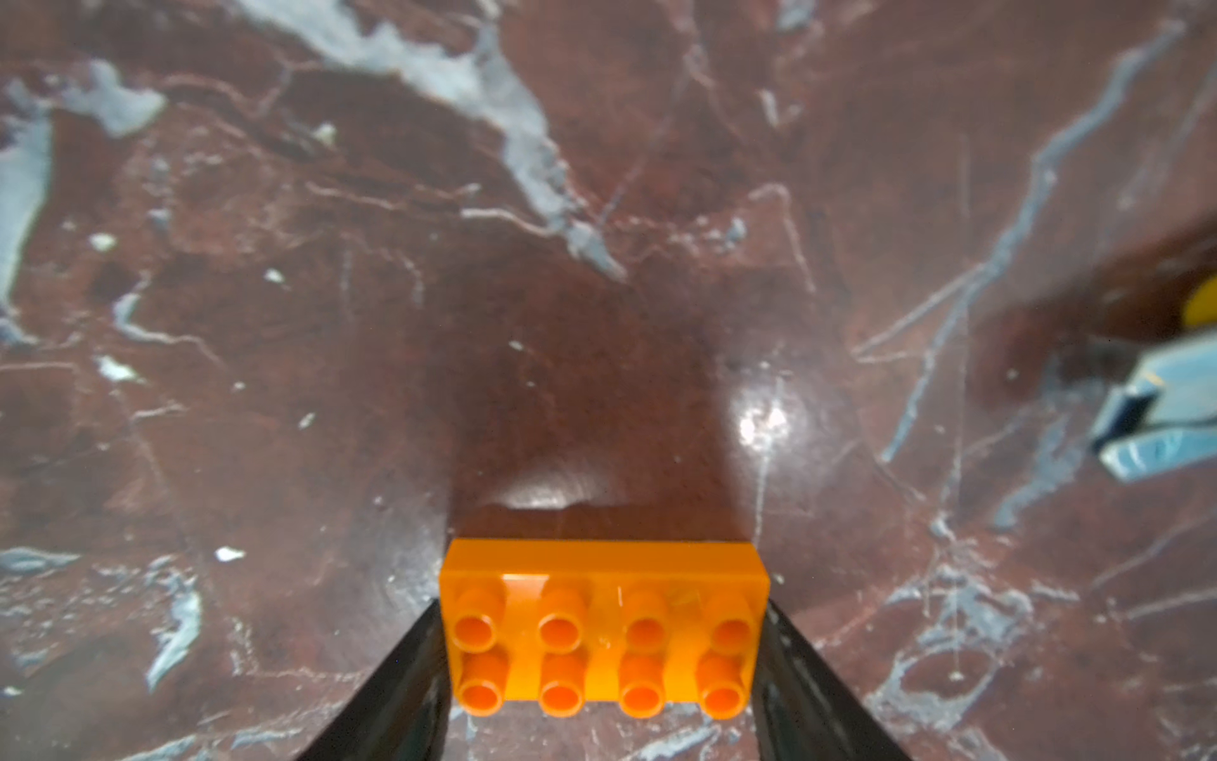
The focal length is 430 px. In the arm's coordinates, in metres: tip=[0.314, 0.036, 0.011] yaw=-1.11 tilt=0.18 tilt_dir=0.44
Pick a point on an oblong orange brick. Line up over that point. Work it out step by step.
Oblong orange brick: pixel (604, 631)
Going straight down, the gripper lands at: (601, 617)
Error right in the picture: about 0.001 m
Error up in the picture: about 0.004 m
Picture right, in the arm's axes = (cos(yaw), sin(yaw)) = (cos(-1.11), sin(-1.11)) = (0.445, -0.896)
Picture up, in the arm's axes = (-sin(yaw), cos(yaw)) = (0.896, 0.445)
Move = error right * picture right + error up * picture up = 0.001 * (0.445, -0.896) + 0.004 * (0.896, 0.445) = (0.004, 0.001) m
Target = tip + move = (0.314, 0.036) + (0.004, 0.001) = (0.318, 0.037) m
Distance to move = sqrt(0.004^2 + 0.001^2) = 0.004 m
Already lined up (within 0.02 m)? 0.004 < 0.02, so yes
